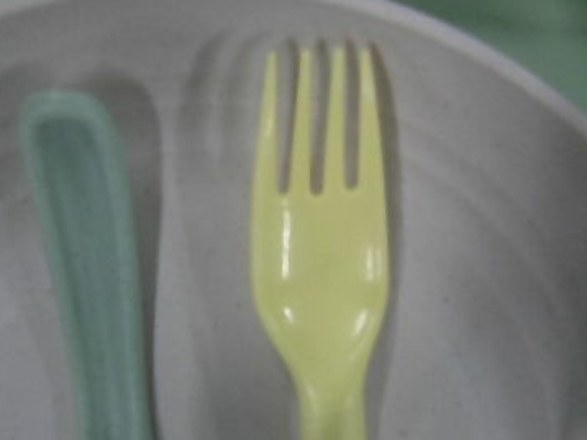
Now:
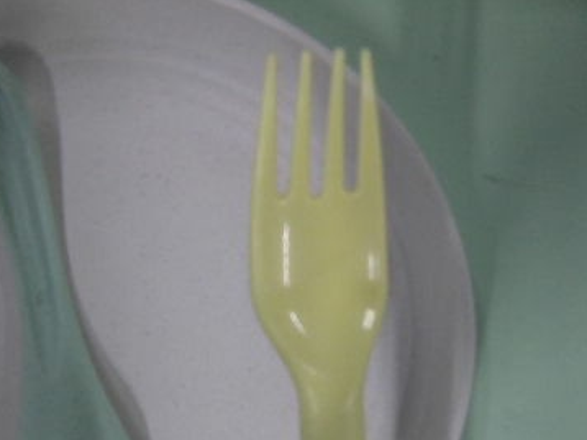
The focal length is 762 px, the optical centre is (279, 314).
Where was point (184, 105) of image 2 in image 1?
hidden
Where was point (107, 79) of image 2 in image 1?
[242, 135]
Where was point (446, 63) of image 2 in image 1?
out of view
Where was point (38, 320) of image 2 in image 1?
out of view
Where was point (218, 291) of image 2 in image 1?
out of view
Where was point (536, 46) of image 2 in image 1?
out of view
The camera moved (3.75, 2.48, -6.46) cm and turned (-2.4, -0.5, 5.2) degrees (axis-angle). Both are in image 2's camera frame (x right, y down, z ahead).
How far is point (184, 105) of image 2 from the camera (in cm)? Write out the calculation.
In image 1: hidden, so can't triangulate
Depth by eye: about 20.8 cm
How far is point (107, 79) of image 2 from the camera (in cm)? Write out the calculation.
In image 1: (242, 135)
Lens distortion: small
Without the rotation = (242, 135) rotated by (2.4, 0.5, -5.2) degrees = (231, 105)
Parallax in x = 231 - 107 = 124 px
Pixels from centre = 231 - 279 = -48 px
Depth = (focal length * move right - pixels from centre * move ahead) / parallax = (762 * 3.75 - (-48) * (-6.46)) / 124 = (2857.5 - 310.08) / 124 = 2547.42 / 124 = 20.5 cm
